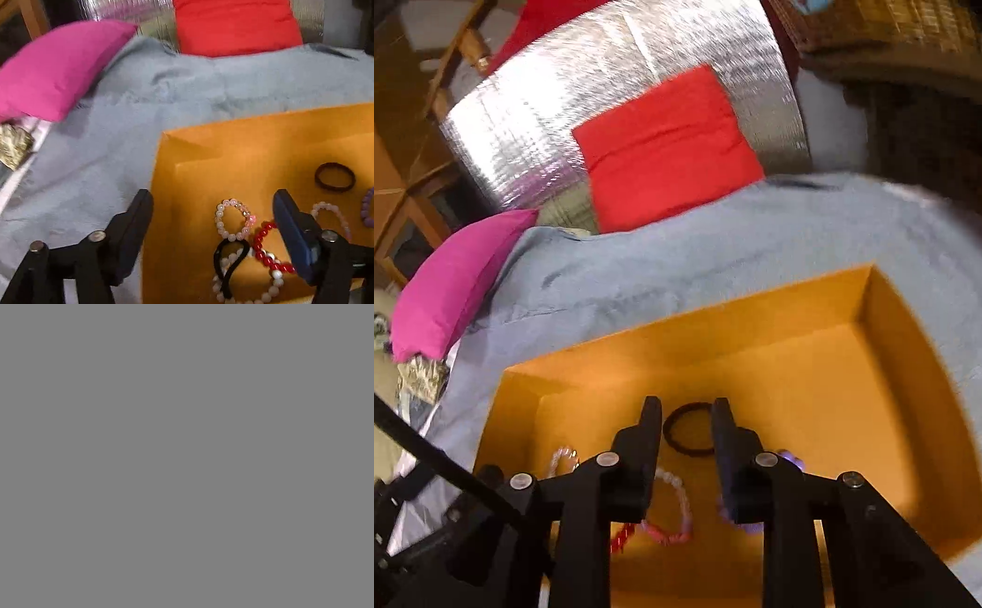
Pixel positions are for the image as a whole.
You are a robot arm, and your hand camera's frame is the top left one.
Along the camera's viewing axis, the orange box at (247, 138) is 26.1 centimeters out.
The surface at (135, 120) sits 39.9 centimeters from the camera.
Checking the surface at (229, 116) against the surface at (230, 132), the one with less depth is the surface at (230, 132).
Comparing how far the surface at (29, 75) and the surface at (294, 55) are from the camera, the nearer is the surface at (29, 75).
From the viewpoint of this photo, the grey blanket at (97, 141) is 38.6 centimeters away.
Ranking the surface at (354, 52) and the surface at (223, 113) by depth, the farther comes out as the surface at (354, 52).
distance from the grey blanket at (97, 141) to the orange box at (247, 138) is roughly 27.2 centimeters
